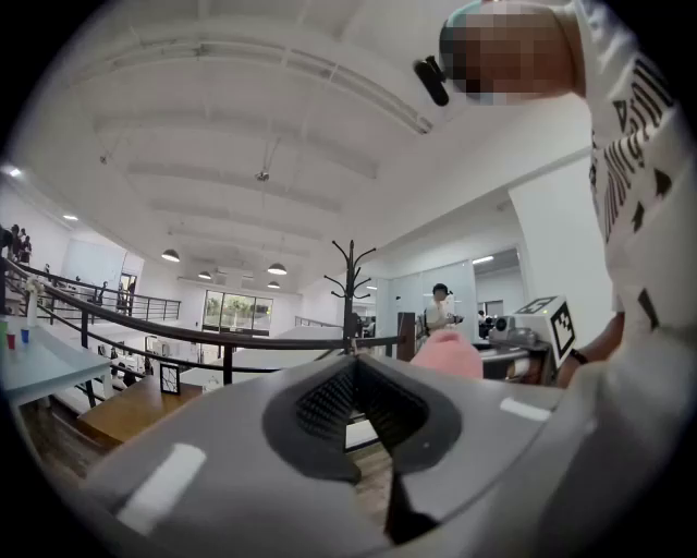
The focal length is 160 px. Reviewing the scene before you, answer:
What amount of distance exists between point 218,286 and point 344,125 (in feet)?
24.205

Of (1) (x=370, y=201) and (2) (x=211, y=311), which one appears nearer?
(1) (x=370, y=201)

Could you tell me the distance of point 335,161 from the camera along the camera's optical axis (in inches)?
90.34

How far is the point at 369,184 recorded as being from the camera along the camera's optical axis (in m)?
2.822

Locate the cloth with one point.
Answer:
(447, 354)

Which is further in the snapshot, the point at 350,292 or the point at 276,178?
the point at 276,178

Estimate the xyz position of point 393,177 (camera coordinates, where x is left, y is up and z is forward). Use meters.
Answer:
(-0.640, 1.545, 2.226)

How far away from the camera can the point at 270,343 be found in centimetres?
106.6

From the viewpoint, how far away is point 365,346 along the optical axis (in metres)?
1.443

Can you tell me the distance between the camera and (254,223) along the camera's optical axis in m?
4.192

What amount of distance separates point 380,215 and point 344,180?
1.233 meters

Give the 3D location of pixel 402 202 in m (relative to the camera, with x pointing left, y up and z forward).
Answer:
(-0.674, 1.017, 2.015)

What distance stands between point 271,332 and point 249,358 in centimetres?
504.3

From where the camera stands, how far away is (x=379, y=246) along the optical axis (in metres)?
2.328

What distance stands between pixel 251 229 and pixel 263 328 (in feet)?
14.358

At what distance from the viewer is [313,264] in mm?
5423

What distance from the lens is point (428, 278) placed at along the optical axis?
12.257ft

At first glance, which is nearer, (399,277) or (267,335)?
(399,277)
